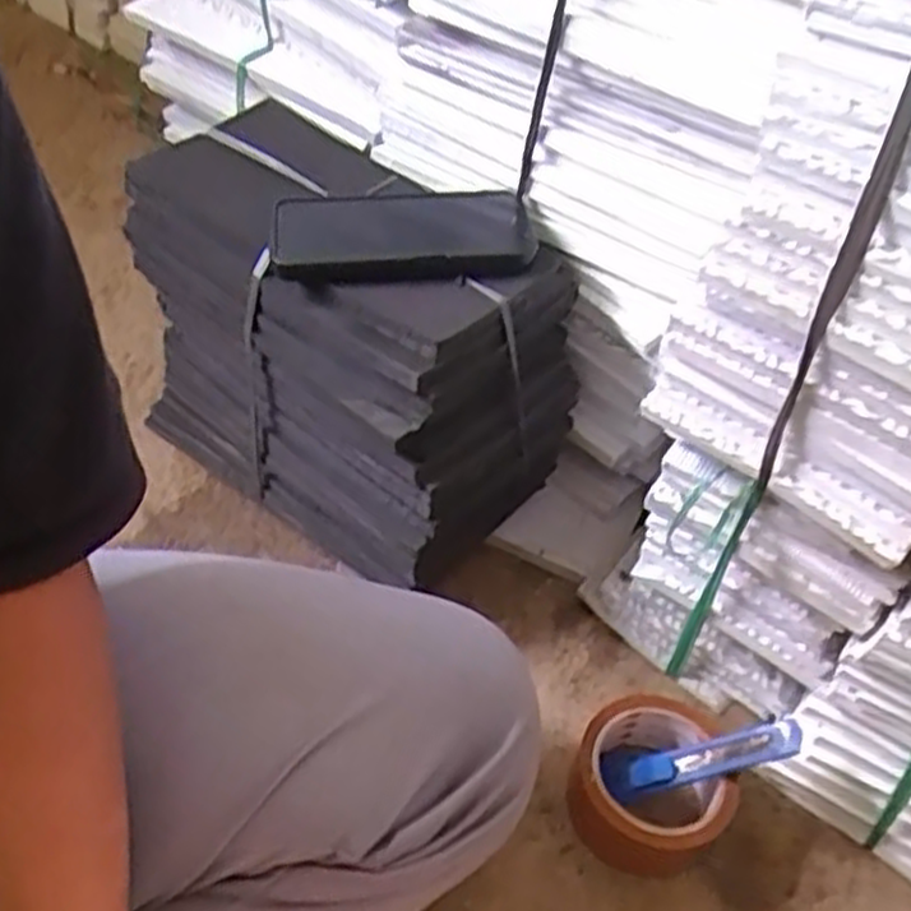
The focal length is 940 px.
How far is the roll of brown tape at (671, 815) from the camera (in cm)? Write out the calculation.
Edges: (653, 694), (653, 878)
Actual span across the line of sight ≈ 11.8 cm
Span in pixels = 878 − 694 = 184 px
Distance = focal length × actual span ÷ span in pixels = 940 × 11.8 ÷ 184 = 60.3 cm
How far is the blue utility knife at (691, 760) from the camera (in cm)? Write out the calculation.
Edges: (601, 781), (799, 725)
Actual span across the line of sight ≈ 12.9 cm
Span in pixels = √((799 − 601)² + (781 − 725)²) = 206 px
Distance = focal length × actual span ÷ span in pixels = 940 × 12.9 ÷ 206 = 58.9 cm
